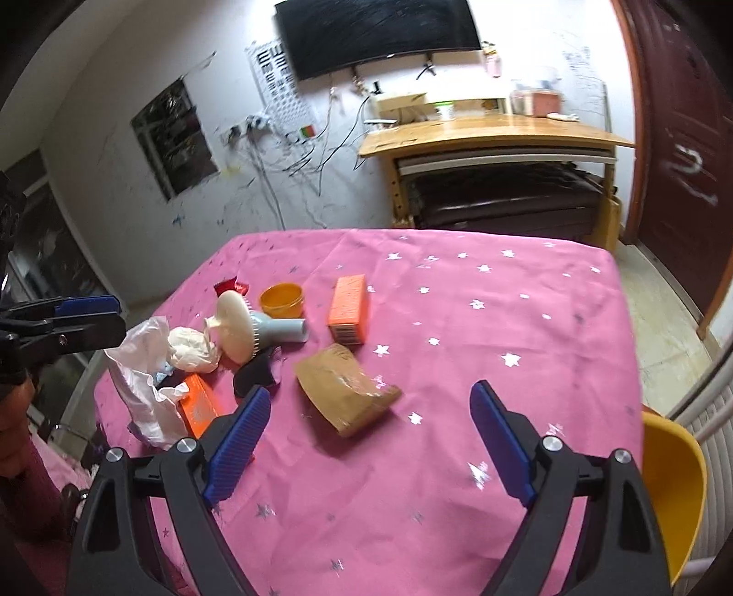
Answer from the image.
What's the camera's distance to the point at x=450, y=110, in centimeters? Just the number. 104.9
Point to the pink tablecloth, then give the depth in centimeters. x=458, y=344, 18.6cm
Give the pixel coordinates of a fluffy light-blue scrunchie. Not found
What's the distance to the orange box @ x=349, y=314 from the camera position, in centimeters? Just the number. 20.1
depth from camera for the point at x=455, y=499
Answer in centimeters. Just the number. 11.4
